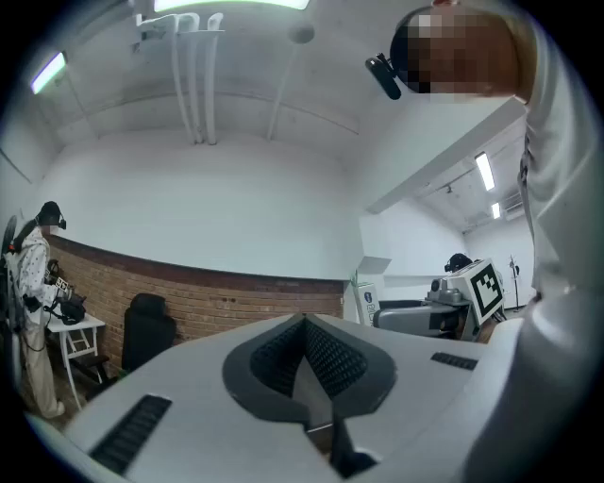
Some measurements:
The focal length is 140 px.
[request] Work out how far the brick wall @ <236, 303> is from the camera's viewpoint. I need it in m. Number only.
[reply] 1.063
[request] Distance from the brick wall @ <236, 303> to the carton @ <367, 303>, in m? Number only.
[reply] 1.189
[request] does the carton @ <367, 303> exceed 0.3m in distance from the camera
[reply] No.
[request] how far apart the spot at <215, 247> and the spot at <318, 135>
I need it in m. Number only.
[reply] 1.799
